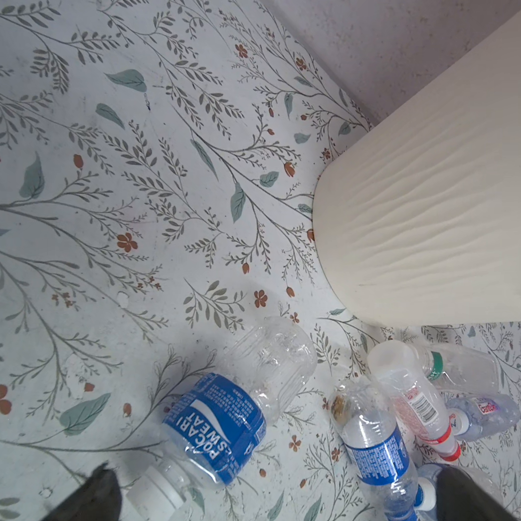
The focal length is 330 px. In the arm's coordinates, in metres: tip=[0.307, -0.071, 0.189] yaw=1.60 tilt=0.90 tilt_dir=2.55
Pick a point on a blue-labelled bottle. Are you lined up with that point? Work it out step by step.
Blue-labelled bottle: pixel (215, 430)
Spot straight below the gripper: (124, 424)
Error right in the picture: about 0.041 m
Error up in the picture: about -0.001 m
Picture right, in the arm's axes = (cos(yaw), sin(yaw)) = (cos(1.60), sin(1.60)) = (-0.029, 1.000)
Picture up, in the arm's axes = (-sin(yaw), cos(yaw)) = (-1.000, -0.029)
Move = error right * picture right + error up * picture up = 0.041 * (-0.029, 1.000) + (-0.001) * (-1.000, -0.029) = (0.000, 0.041) m
Target = tip + move = (0.307, -0.071) + (0.000, 0.041) = (0.307, -0.030) m
Length of the move = sqrt(0.000^2 + 0.041^2) = 0.041 m
Lined up (within 0.02 m)? 0.041 >= 0.02, so no
